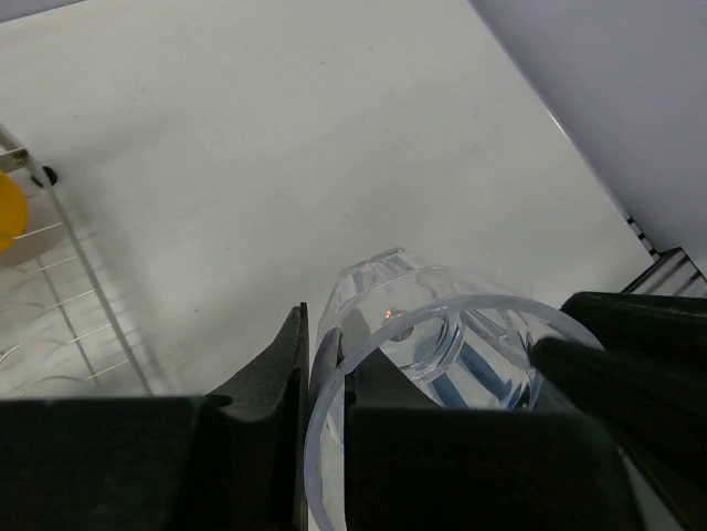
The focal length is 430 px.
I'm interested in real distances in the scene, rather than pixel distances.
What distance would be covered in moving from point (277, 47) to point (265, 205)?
0.782 feet

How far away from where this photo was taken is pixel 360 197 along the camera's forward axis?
56.6 cm

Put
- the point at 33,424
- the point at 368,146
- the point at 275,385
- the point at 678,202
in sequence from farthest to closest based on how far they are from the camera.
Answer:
the point at 678,202 > the point at 368,146 > the point at 275,385 > the point at 33,424

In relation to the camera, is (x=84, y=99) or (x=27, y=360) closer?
(x=27, y=360)

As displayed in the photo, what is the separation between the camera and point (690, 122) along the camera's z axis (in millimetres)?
569

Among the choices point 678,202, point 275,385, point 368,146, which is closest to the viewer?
point 275,385

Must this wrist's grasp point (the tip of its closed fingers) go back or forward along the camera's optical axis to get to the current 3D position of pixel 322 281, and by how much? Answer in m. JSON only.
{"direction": "forward", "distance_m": 0.375}

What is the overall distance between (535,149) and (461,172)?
0.140 meters

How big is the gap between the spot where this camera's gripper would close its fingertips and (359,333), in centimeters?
3.1

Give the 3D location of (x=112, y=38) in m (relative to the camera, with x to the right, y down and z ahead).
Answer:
(-0.304, -0.291, 0.542)

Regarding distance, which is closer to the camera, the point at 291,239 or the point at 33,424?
the point at 33,424

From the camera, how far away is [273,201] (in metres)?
0.535

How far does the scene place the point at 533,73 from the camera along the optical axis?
713 mm

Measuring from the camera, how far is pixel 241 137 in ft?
1.799

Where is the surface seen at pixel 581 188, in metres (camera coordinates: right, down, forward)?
(0.354, -0.123, 0.662)

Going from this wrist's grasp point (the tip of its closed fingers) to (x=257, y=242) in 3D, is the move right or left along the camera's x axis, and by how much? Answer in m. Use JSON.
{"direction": "left", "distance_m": 0.106}

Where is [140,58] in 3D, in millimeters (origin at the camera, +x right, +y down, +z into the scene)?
(-268, -267, 544)

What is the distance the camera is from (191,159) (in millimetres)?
525

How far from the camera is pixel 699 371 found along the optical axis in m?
0.105

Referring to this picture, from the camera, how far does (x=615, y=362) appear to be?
0.098m

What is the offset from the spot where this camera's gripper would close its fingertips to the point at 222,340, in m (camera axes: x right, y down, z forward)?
(-0.138, 0.062, 0.330)

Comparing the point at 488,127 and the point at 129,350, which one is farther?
the point at 488,127

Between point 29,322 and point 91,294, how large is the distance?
62 mm

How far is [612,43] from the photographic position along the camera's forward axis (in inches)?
23.66

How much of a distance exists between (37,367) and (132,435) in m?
0.506

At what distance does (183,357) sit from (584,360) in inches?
17.32

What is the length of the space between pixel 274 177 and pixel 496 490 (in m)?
0.542
